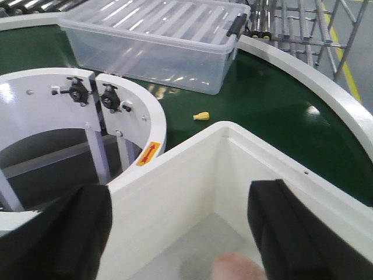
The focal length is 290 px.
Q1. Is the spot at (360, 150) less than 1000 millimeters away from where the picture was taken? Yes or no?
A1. yes

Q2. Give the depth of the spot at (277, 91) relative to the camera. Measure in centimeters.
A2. 94.4 centimeters

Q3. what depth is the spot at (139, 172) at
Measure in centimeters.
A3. 38.5 centimeters

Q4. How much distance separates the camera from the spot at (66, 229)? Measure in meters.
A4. 0.096 meters

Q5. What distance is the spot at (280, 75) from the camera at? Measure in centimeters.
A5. 102.0 centimeters

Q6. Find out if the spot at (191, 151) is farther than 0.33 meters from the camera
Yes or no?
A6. yes

